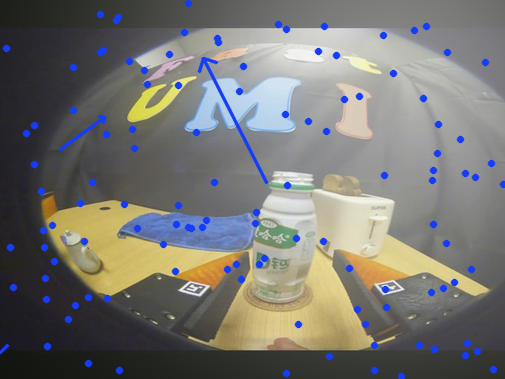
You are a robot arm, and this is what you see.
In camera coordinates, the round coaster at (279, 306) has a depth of 13.7 centimetres.
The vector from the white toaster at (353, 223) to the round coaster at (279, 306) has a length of 19.6 centimetres.
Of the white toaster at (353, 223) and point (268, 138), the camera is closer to the white toaster at (353, 223).
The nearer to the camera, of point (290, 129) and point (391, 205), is point (391, 205).
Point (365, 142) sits 40.7 centimetres from the camera.
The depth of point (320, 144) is 43.2 centimetres.
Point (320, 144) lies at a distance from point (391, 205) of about 29.8 centimetres.
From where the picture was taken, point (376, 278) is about 6.4 centimetres away.
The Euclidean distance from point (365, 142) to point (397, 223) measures 35.4 centimetres.
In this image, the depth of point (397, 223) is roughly 37.3 centimetres.
